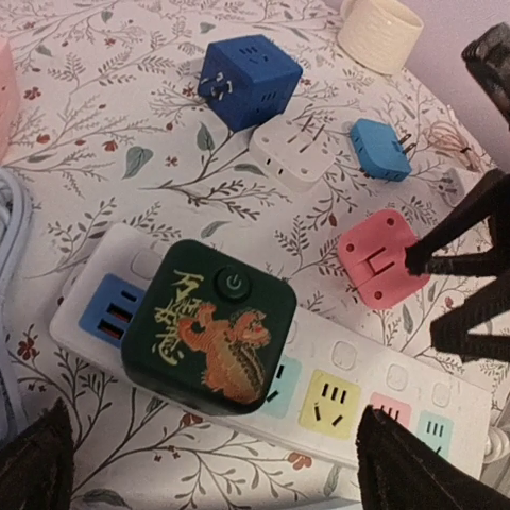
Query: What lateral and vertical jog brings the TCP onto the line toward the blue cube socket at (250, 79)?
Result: Right: 2.5 centimetres, up: 9.5 centimetres
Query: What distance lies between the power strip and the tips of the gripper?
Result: 12.0 centimetres
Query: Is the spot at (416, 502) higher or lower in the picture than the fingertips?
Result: Lower
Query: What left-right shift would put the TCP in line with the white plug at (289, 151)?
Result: Right: 5.9 centimetres
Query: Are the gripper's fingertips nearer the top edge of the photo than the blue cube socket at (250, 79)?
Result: No
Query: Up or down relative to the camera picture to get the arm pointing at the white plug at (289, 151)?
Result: Up
